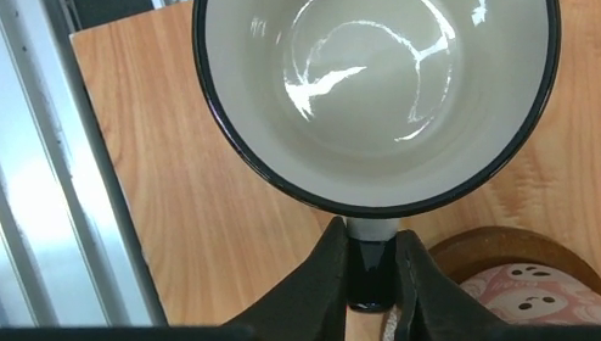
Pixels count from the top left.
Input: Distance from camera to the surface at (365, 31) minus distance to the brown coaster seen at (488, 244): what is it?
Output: -75 mm
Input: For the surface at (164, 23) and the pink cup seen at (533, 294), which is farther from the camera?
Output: the surface at (164, 23)
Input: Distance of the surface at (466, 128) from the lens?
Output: 132 mm
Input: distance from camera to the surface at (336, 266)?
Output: 109 mm
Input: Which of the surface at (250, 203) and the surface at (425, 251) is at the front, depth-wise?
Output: the surface at (425, 251)
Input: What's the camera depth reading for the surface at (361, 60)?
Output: 144 mm
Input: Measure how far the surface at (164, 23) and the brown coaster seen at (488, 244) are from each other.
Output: 167 mm
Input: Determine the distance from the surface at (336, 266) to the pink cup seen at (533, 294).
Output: 99 mm
